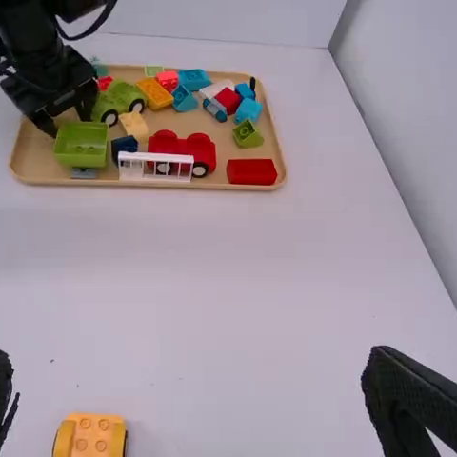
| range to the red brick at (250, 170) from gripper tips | 442 mm |
